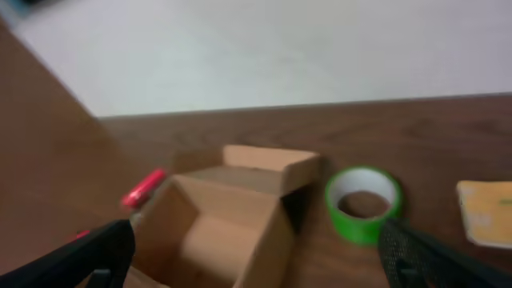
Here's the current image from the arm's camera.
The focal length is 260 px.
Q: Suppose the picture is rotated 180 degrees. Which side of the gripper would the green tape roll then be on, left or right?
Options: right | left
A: left
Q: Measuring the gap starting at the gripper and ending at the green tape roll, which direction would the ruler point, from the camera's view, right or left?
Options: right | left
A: right
